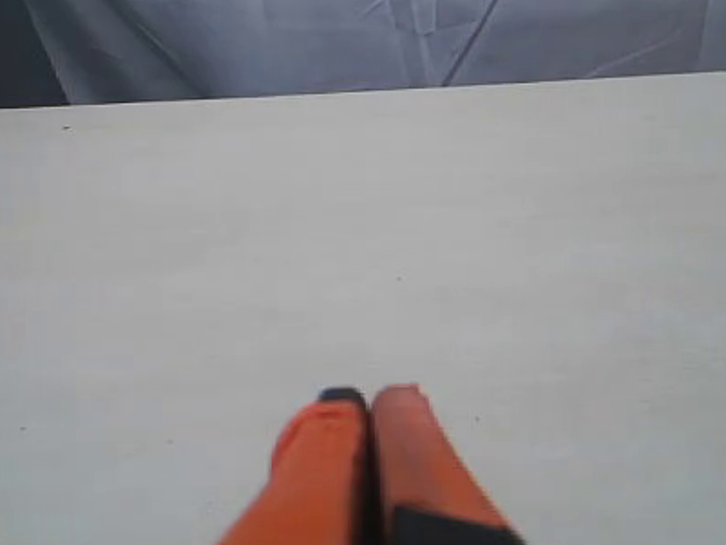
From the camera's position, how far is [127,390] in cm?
40.8

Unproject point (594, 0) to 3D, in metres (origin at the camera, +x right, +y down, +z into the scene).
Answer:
(0.211, -0.247, 0.800)

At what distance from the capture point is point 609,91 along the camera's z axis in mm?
671

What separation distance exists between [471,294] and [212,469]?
0.17 meters

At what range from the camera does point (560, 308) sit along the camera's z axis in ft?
1.47

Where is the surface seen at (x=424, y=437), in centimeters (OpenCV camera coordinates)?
(0.7, 1.9, 10.2)

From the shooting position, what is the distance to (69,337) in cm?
44.0

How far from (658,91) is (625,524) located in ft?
1.39

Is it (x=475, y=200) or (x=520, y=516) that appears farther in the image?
(x=475, y=200)

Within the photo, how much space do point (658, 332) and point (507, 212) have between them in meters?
0.13

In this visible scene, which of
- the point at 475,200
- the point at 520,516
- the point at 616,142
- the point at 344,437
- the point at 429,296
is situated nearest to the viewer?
the point at 344,437

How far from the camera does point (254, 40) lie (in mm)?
824

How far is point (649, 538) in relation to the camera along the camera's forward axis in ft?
1.09

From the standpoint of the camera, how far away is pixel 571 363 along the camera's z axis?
1.358 feet

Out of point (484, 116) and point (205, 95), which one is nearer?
point (484, 116)

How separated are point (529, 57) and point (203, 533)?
0.61 m

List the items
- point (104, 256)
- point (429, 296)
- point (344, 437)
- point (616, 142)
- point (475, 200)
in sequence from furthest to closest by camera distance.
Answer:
point (616, 142) > point (475, 200) > point (104, 256) > point (429, 296) > point (344, 437)

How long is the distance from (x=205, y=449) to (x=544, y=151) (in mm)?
327

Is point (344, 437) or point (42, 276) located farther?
point (42, 276)

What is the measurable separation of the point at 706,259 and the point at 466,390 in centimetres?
17.2

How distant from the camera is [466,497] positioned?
90mm

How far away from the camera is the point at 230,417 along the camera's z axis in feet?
1.28

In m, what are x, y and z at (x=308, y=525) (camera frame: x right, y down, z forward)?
(-0.005, 0.023, 0.084)
